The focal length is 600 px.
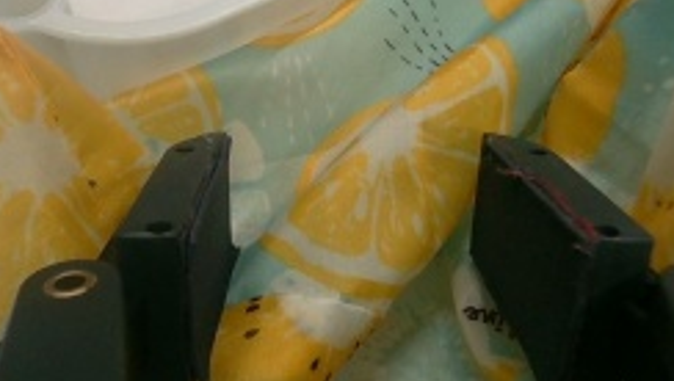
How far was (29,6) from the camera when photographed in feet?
0.32

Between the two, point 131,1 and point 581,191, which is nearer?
point 581,191

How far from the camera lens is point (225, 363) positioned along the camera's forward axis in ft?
0.25

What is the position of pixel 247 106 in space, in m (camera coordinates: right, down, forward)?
(-0.017, -0.016, 0.111)

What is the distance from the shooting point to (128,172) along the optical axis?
84mm

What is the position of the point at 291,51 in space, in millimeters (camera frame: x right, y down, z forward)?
(-9, -26, 111)

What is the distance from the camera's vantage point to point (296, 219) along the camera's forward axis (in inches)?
3.44

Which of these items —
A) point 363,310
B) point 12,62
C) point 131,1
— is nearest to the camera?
point 12,62

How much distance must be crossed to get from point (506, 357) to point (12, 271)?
0.223 ft

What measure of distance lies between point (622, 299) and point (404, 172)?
0.116 feet

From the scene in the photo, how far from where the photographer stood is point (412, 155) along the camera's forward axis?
9.2 cm

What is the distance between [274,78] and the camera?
4.37 inches

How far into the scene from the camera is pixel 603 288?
2.73 inches

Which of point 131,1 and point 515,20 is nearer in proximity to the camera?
point 515,20

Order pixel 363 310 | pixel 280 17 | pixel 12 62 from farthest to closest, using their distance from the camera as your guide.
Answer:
pixel 280 17 > pixel 363 310 > pixel 12 62

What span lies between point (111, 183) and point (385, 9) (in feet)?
0.21

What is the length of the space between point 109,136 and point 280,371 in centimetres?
3.9

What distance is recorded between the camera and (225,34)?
105mm

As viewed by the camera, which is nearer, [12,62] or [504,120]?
[12,62]

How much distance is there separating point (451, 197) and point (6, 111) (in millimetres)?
63

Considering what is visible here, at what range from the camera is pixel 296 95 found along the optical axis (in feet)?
0.37

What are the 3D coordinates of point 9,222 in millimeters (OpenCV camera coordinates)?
(-37, 4, 66)
